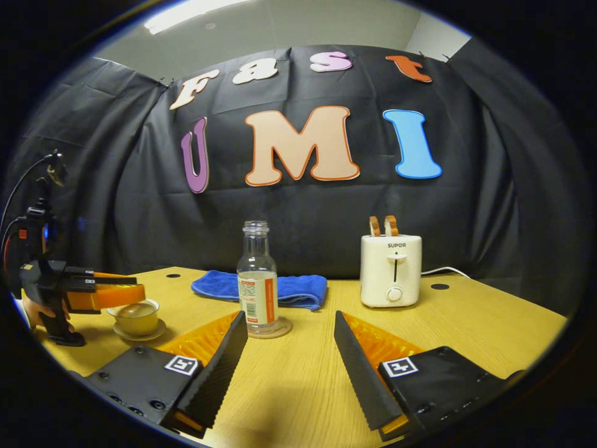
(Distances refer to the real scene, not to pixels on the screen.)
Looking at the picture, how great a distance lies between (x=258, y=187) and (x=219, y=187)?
16.1cm

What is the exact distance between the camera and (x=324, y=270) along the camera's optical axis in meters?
0.57

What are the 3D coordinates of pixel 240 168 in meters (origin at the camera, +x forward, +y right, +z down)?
(0.626, -0.193, -0.214)

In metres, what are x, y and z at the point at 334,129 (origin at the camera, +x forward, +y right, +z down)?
(0.533, 0.108, -0.325)

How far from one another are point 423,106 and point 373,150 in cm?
29.7

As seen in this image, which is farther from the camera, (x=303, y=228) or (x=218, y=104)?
(x=218, y=104)

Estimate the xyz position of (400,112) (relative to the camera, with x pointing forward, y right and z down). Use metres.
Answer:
(0.476, 0.325, -0.405)

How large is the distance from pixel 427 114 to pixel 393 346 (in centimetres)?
71.1

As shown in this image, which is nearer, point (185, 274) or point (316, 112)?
point (316, 112)

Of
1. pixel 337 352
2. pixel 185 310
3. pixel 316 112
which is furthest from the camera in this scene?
pixel 316 112

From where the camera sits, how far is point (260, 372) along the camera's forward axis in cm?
16.1

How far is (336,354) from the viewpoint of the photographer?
197 mm

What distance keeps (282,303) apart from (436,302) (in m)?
0.32

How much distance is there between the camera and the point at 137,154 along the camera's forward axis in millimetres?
696

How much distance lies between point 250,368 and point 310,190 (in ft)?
1.65

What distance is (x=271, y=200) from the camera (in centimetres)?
59.7

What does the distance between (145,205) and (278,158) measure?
0.70m

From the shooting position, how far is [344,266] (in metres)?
0.56

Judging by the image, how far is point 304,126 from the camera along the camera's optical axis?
556 millimetres

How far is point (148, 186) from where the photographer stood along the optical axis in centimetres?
74.7

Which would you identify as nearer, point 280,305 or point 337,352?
point 337,352

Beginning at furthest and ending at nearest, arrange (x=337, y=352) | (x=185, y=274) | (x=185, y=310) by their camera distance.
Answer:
(x=185, y=274)
(x=185, y=310)
(x=337, y=352)

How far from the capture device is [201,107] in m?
0.70
